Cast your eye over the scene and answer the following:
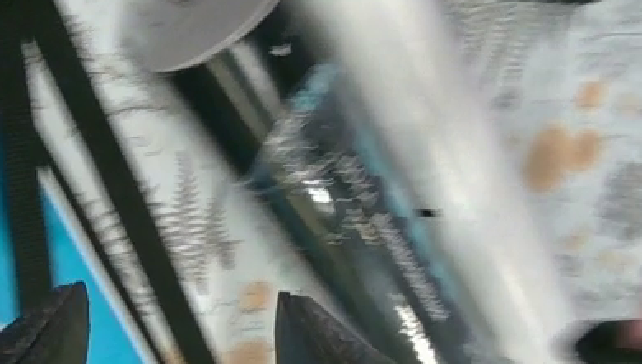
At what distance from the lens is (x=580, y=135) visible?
53.1 cm

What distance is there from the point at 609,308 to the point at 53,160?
1.586 feet

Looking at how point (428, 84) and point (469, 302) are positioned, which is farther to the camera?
point (469, 302)

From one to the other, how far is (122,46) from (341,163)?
0.110 meters

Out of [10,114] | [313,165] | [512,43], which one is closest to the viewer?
[10,114]

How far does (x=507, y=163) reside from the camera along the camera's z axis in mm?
402

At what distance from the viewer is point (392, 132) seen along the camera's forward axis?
34.4 cm

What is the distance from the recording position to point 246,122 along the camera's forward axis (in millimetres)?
291

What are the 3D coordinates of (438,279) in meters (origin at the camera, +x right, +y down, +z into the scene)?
(0.058, 0.051, 0.379)

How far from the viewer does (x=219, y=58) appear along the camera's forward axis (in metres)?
0.275

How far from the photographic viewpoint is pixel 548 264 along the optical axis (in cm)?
44.3

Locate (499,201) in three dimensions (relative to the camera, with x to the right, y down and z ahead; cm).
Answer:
(9.2, 1.1, 39.7)

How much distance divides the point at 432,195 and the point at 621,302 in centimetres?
32.1

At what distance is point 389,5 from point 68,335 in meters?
0.242

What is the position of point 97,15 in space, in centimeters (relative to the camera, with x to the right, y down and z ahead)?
(-9.7, -7.3, 30.0)

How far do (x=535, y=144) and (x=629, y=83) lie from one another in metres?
0.102

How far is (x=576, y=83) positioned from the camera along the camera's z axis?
516mm

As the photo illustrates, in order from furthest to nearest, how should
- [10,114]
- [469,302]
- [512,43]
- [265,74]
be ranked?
[512,43] > [469,302] > [265,74] > [10,114]

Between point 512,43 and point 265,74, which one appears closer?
point 265,74

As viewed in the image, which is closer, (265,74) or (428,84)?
(265,74)

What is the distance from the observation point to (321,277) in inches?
13.90

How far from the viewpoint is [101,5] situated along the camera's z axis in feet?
0.984
